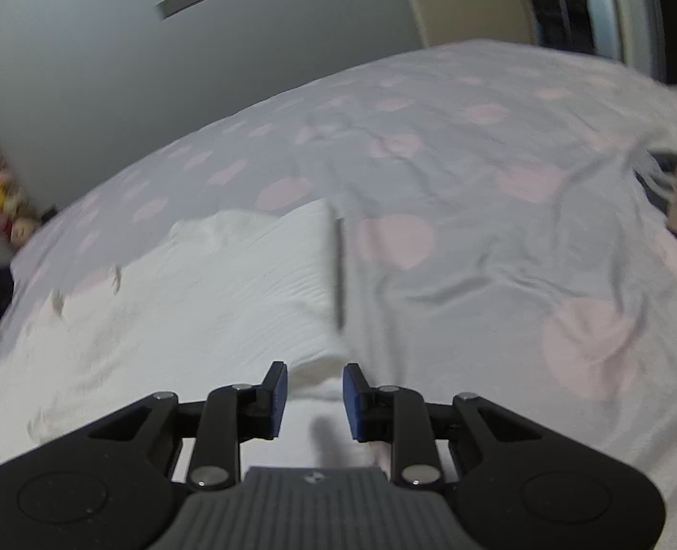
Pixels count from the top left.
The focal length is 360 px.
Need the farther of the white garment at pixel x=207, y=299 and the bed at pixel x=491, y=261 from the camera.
The white garment is further away.
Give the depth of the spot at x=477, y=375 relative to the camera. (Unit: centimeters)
About 18.3 centimeters.
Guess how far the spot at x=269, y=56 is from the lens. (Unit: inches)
The depth is 55.4 inches.
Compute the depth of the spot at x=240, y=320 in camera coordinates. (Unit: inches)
The camera is 10.4 inches from the spot at x=240, y=320.
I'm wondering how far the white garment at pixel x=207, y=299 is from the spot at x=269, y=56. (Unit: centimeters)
My estimate is 151.2 centimeters.
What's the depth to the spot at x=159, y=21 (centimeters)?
Estimated at 120.3 centimeters.
